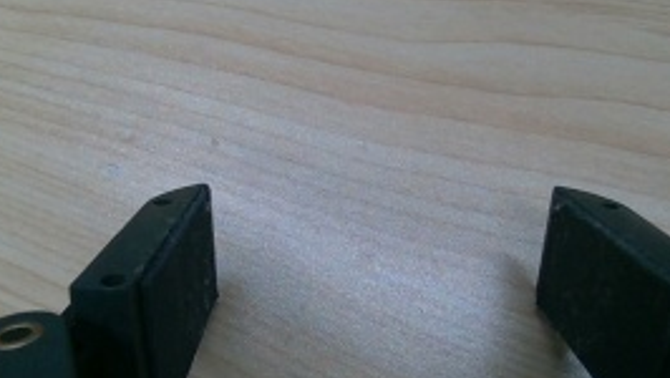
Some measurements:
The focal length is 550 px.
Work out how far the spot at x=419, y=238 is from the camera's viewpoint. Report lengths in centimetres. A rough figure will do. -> 11 centimetres
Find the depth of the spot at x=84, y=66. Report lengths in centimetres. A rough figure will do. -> 13 centimetres
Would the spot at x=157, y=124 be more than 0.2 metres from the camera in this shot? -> no
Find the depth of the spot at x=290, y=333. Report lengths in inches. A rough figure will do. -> 4 inches
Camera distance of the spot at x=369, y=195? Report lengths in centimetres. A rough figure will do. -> 12 centimetres
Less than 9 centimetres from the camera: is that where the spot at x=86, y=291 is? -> yes
